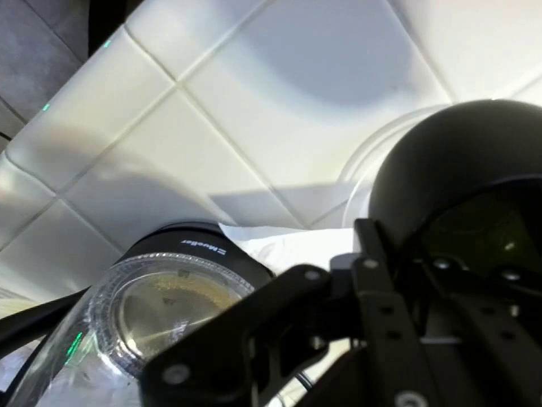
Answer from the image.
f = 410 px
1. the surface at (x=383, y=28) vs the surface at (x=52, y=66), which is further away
surface at (x=52, y=66)
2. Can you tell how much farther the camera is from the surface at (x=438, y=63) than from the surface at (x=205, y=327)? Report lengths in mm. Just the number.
185
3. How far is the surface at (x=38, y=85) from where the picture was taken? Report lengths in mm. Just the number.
1324
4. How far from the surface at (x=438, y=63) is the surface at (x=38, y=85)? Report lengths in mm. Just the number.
1349
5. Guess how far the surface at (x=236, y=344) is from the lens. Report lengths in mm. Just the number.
93
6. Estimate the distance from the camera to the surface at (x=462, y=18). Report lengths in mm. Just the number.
269
